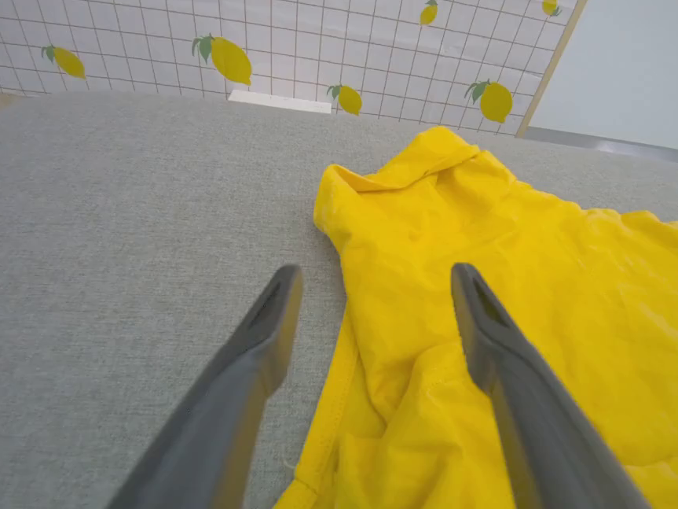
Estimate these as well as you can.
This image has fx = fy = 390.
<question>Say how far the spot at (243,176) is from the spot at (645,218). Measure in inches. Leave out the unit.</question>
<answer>11.8</answer>
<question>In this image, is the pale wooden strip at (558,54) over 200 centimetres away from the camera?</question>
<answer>No.</answer>
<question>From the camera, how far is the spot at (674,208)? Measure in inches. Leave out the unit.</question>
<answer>12.6</answer>
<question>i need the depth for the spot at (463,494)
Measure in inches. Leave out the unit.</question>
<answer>5.2</answer>
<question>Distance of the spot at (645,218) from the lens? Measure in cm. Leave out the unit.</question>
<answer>27.3</answer>
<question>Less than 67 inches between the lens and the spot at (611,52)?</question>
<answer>Yes.</answer>
